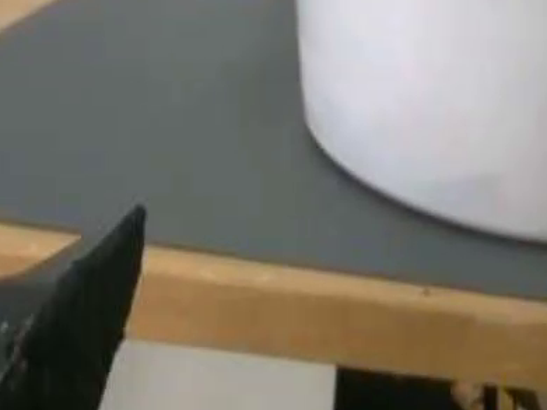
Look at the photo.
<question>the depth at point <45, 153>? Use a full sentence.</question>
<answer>The camera sees point <45, 153> at a depth of 32.6 centimeters.</answer>
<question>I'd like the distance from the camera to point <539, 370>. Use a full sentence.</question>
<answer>Measured from the camera, point <539, 370> is 26.2 centimeters away.</answer>
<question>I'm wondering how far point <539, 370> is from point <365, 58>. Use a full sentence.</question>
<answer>The vector from point <365, 58> to point <539, 370> has a length of 11.8 centimeters.</answer>
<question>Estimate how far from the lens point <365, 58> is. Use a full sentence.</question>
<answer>Point <365, 58> lies at roughly 27.2 centimeters from the camera.</answer>
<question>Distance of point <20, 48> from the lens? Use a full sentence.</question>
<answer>Looking through the camera, point <20, 48> is about 43.6 centimeters away.</answer>
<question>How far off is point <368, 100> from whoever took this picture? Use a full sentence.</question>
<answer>Point <368, 100> appears at a camera distance of 27.8 centimeters.</answer>
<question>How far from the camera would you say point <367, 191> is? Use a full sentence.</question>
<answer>The camera sees point <367, 191> at a depth of 31.4 centimeters.</answer>
